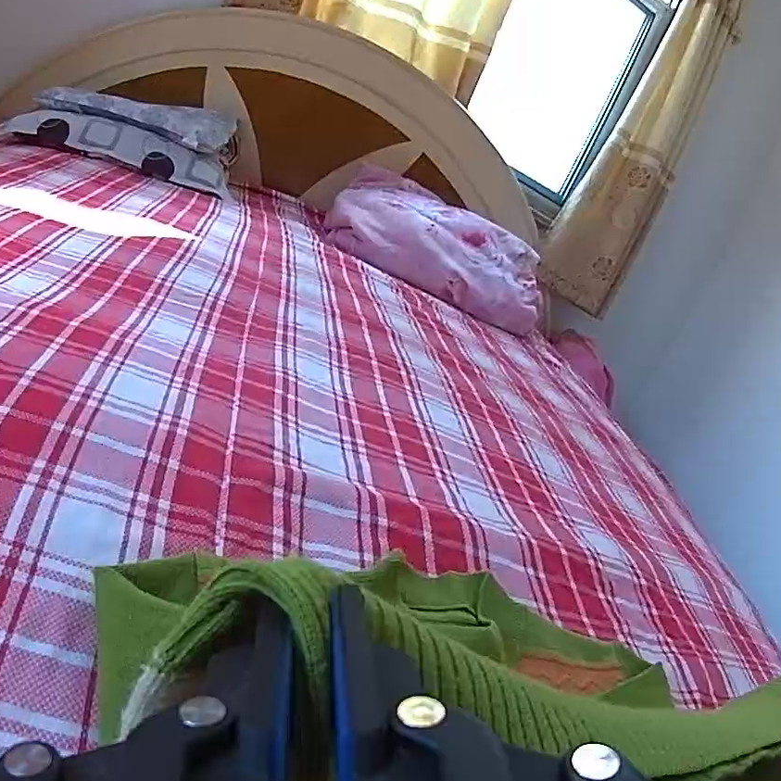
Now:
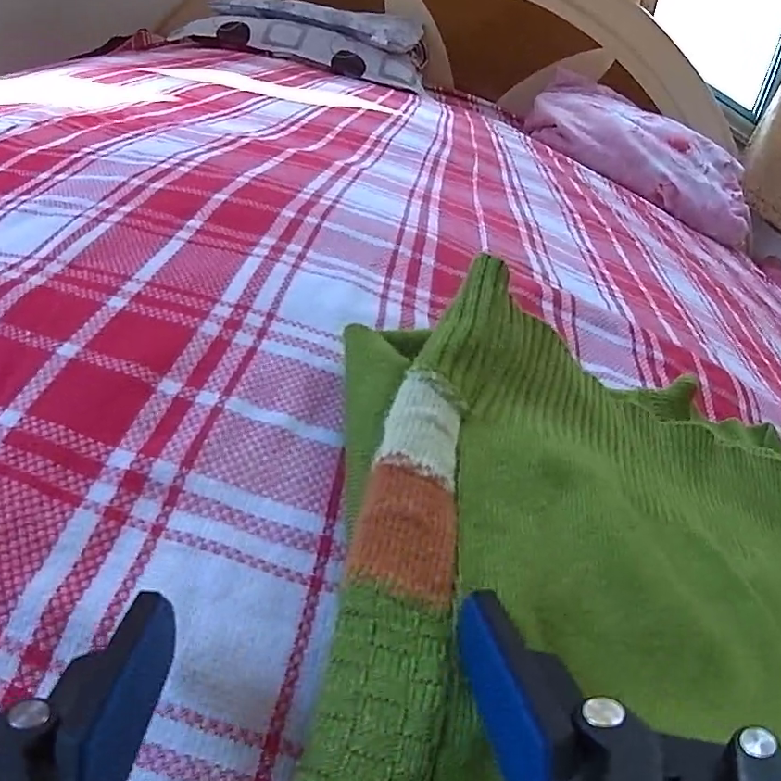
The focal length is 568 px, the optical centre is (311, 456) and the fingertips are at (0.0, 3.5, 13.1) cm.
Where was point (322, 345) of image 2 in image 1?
[77, 576]
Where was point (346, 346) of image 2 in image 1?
[96, 580]
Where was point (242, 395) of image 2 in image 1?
[20, 631]
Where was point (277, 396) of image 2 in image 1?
[45, 629]
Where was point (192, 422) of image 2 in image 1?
out of view
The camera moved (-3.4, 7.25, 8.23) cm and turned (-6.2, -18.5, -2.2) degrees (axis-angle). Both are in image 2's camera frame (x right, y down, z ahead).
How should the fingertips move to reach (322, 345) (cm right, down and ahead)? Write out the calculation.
Match in image 1: (77, 576)
Lens distortion: too large to triangulate
Estimated depth ≈ 22.4 cm
Right of the camera = (x − centre x) × depth / focal length = (322 − 311) × 22.4 / 568 = 0.4 cm
Down from the camera = (y − centre y) × depth / focal length = (345 − 456) × 22.4 / 568 = -4.4 cm
Offset = (right, down, depth) − fingertips = (0.4, -4.4, 22.4) − (0.0, 3.5, 13.1) = (0.4, -7.9, 9.3) cm
Between the fingers? no
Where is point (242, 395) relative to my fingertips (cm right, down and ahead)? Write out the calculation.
Match in image 1: (20, 631)
Lens distortion: too large to triangulate
Estimated depth ≈ 19.3 cm
Right of the camera = (x − centre x) × depth / focal length = (242 − 311) × 19.3 / 568 = -2.3 cm
Down from the camera = (y − centre y) × depth / focal length = (395 − 456) × 19.3 / 568 = -2.1 cm
Offset = (right, down, depth) − fingertips = (-2.3, -2.1, 19.3) − (0.0, 3.5, 13.1) = (-2.3, -5.6, 6.2) cm
Between the fingers? no
